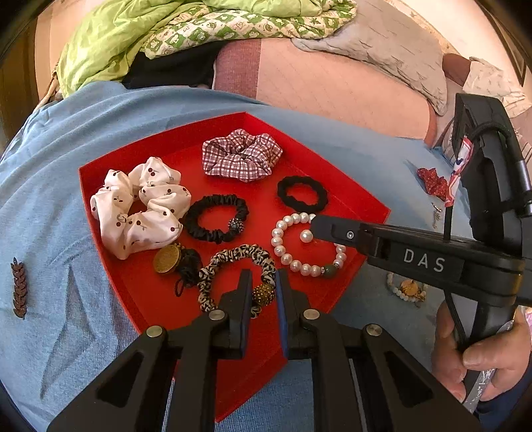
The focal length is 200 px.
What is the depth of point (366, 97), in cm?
44.3
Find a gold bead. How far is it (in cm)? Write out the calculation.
Pixel: (263, 294)
Edges: (263, 283), (263, 306)
Span in the image = 306 − 283 = 23 px
Actual span ≈ 1.4 cm
Depth = focal length × actual span ÷ span in the image = 200 × 1.4 ÷ 23 = 12.2 cm
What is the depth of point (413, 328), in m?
0.14
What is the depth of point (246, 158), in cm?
20.9
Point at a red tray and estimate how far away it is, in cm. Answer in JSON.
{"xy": [145, 293], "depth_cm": 12.2}
